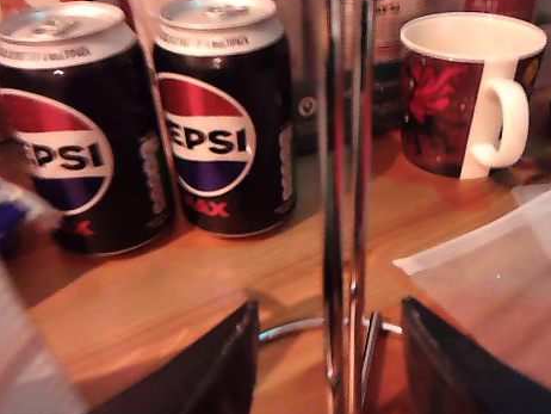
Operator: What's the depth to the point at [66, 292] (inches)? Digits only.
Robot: 10.6
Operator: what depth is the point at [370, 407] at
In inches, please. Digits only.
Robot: 8.0
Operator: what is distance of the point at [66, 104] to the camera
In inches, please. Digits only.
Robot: 9.2
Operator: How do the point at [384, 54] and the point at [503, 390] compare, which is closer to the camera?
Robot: point at [503, 390]
